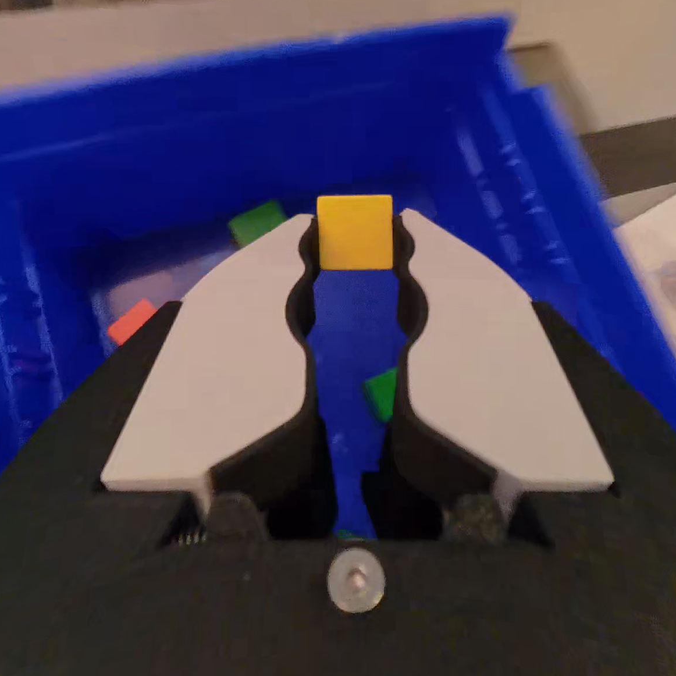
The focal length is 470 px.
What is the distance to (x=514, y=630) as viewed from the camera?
0.050 metres

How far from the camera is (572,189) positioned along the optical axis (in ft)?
0.553

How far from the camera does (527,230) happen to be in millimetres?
198

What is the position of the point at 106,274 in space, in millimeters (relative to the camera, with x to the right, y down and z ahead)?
(-112, -34, 230)

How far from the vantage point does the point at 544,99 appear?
0.543 ft

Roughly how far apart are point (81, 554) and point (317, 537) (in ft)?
0.594

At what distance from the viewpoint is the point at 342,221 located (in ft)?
0.415

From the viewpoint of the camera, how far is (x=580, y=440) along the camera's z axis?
0.069 m

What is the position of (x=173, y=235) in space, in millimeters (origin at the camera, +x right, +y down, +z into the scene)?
(-84, -56, 237)

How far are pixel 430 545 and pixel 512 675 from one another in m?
0.013

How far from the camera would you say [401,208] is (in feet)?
0.849

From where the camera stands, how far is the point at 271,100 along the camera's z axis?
0.172m

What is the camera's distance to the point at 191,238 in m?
0.239

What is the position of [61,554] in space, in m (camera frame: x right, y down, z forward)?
(-0.032, 0.024, 0.061)

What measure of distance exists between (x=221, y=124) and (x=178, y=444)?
147 mm

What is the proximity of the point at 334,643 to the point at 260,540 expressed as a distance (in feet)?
0.044
